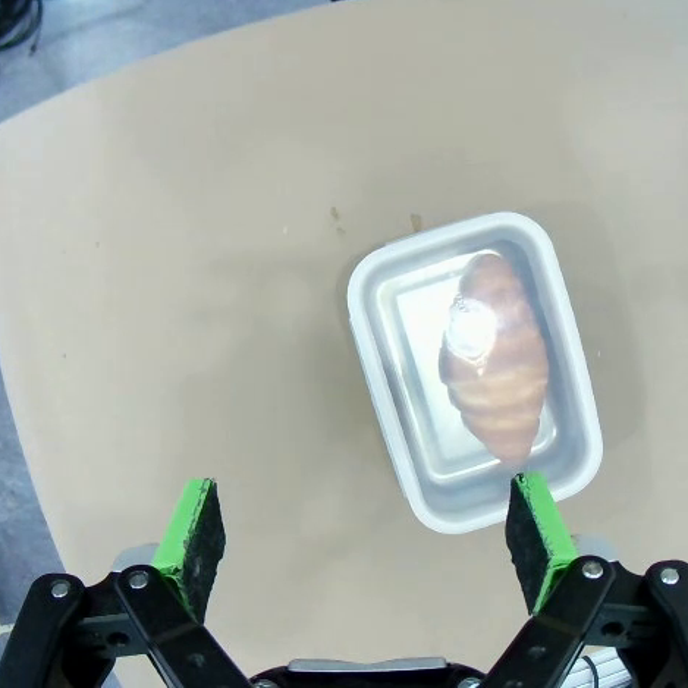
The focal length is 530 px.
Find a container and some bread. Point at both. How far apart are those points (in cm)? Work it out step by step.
Container: at (404, 285), depth ≈ 36.8 cm
Bread: at (492, 357), depth ≈ 33.2 cm
Offset across the image ≈ 7.2 cm
Depth offset = 36.8 - 33.2 = 3.6 cm
Total distance = sqrt(offset across the image^2 + depth offset^2) = sqrt(7.2^2 + 3.6^2) = 8.0 cm
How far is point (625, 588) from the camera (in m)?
0.089
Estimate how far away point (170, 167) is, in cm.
37.5
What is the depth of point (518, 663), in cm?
7.0
